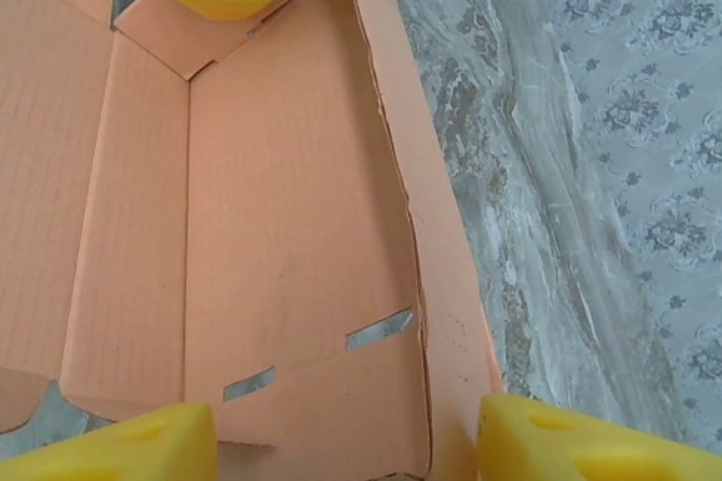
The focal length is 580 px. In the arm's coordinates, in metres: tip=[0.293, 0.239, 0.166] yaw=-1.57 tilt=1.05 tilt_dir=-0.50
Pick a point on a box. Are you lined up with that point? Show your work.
Box: pixel (157, 209)
Spot straight below the gripper: (70, 449)
Offset right in the image ≈ 0.003 m
Offset up in the image ≈ 0.076 m
Image right, in the arm's axes = (cos(yaw), sin(yaw)) = (cos(-1.57), sin(-1.57)) = (0.001, -1.000)
Image up, in the arm's axes = (-sin(yaw), cos(yaw)) = (1.000, 0.001)
Move = offset right × image right + offset up × image up = 0.003 × (0.001, -1.000) + 0.076 × (1.000, 0.001) = (0.076, -0.003) m
Target = tip + move = (0.293, 0.239) + (0.076, -0.003) = (0.369, 0.236) m
Distance to move = √(0.076² + (-0.003)²) = 0.076 m
Lined up (within 0.02 m)? 0.076 ≥ 0.02, so no
